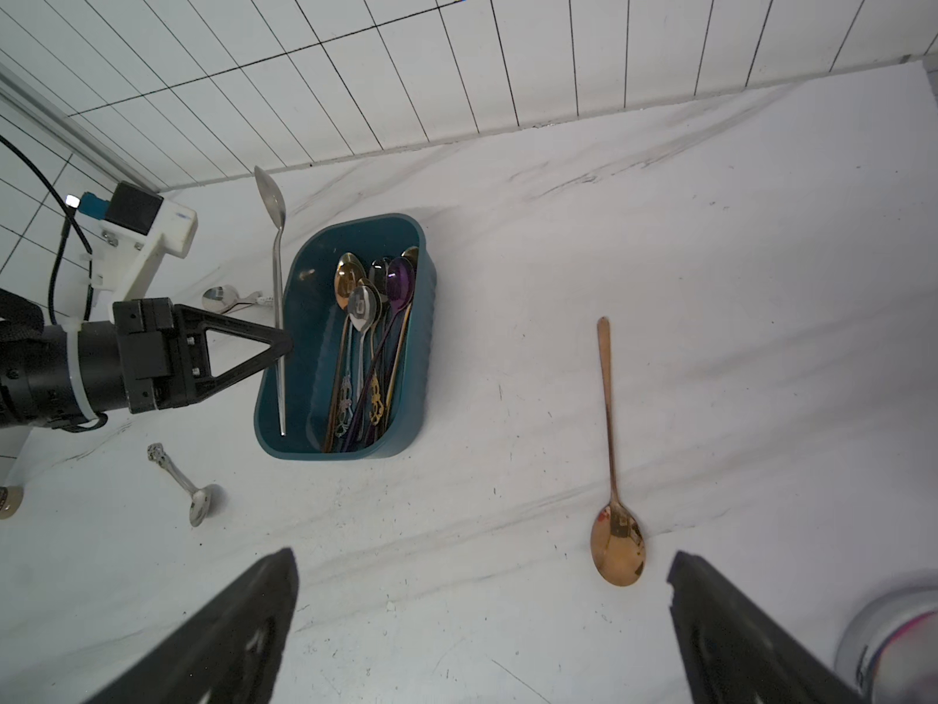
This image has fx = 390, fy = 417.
Question: If the gripper moves 20 inches in the direction it points, is it still short of the handle near (604, 321), or not? Reply YES or NO.
Answer: NO.

Question: Give the straight-line distance between the dark teal storage box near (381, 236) and the tool tip.
Answer: The separation between the fingertips and the dark teal storage box measures 16.1 inches.

Question: hmm, the handle near (604, 321)... left of my hand or right?
Answer: In the photo, the handle near (604, 321) is found to the right of the gripper.

